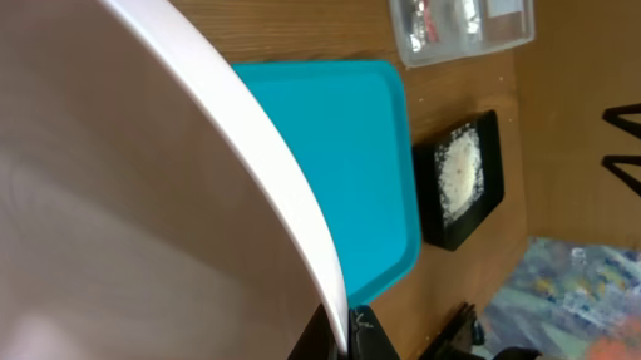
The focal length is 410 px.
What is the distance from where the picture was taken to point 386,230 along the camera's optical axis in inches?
22.69

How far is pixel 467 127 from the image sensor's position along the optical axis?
75.5 centimetres

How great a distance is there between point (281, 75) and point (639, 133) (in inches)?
15.74

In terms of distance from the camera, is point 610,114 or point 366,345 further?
point 610,114

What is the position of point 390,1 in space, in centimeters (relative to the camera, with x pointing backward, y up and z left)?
(-57.2, 25.3, -10.0)

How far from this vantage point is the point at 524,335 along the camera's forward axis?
113.4 cm

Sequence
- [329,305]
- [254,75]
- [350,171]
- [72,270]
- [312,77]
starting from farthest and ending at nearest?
[350,171] → [312,77] → [254,75] → [72,270] → [329,305]

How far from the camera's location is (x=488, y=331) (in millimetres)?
1214

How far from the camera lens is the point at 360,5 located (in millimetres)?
528

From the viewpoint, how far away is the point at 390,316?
1.939 ft

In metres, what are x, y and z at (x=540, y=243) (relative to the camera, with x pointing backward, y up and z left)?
(-1.051, -0.171, -0.587)

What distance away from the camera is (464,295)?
772 mm

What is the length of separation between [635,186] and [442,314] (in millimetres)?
363

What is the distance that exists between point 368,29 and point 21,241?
0.49m

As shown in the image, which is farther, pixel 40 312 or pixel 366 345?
pixel 40 312

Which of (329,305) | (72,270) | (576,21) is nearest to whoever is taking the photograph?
(329,305)

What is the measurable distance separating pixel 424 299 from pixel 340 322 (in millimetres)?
634

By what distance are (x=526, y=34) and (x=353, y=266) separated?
1.822 ft

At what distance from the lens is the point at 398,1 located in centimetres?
57.0

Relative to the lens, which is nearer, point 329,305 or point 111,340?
point 329,305

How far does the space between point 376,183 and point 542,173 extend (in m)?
0.65

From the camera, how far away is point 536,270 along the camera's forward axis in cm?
107.4

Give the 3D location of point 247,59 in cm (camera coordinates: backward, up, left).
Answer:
(-40.4, 11.8, 7.1)
